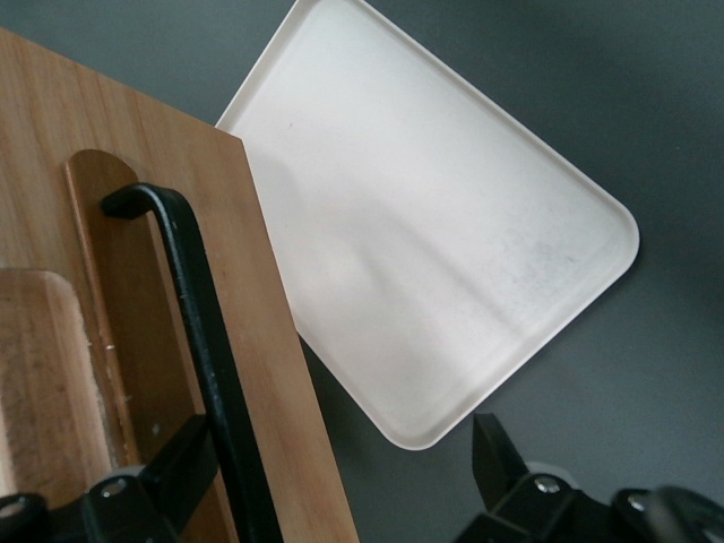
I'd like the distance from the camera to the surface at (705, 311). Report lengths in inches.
11.8 inches
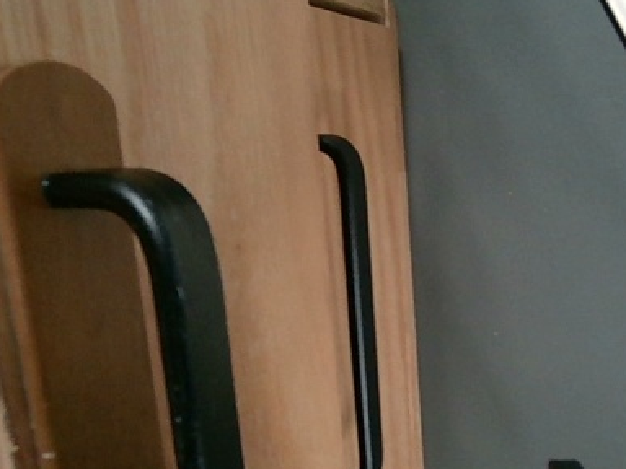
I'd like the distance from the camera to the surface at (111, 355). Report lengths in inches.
5.6 inches
